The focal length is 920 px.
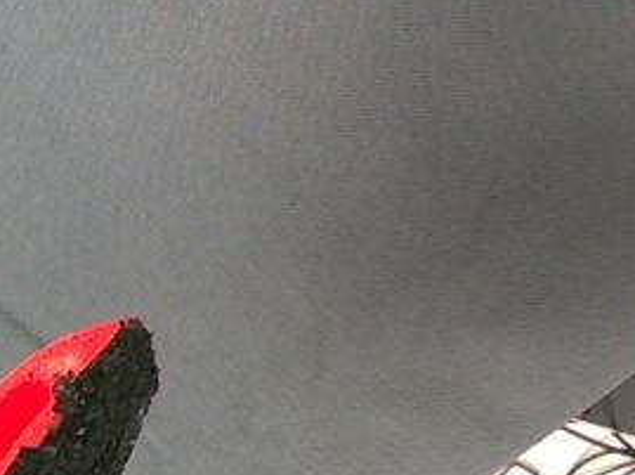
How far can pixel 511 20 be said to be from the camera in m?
0.204

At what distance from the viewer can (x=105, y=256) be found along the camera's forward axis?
23.0cm

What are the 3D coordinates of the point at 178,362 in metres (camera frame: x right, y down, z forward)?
(-0.033, 0.030, 0.240)

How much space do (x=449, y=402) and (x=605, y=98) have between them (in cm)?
8.9

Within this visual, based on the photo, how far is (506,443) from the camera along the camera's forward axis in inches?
9.68

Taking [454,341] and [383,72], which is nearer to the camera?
[383,72]

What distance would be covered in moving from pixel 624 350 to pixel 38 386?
0.596 ft

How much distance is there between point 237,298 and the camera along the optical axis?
0.233 meters

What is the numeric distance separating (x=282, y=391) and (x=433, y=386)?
38 mm

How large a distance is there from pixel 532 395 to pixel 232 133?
4.04 inches

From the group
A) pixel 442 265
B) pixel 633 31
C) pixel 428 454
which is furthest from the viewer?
pixel 428 454

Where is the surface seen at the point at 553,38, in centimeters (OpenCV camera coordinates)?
(5.4, -4.6, 20.5)

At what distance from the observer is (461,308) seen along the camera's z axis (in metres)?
0.232

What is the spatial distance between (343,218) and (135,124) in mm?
52

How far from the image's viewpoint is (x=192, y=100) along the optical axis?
214 millimetres

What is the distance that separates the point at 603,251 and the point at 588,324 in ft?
0.068

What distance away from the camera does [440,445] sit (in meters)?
0.247

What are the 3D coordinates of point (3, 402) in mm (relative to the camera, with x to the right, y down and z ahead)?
(-25, 13, 84)

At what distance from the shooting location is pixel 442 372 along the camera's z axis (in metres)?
0.239

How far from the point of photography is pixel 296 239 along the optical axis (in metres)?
0.226

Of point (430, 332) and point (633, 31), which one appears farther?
point (430, 332)

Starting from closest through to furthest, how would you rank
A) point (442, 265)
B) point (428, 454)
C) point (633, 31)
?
point (633, 31) < point (442, 265) < point (428, 454)

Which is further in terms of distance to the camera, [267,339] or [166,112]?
[267,339]
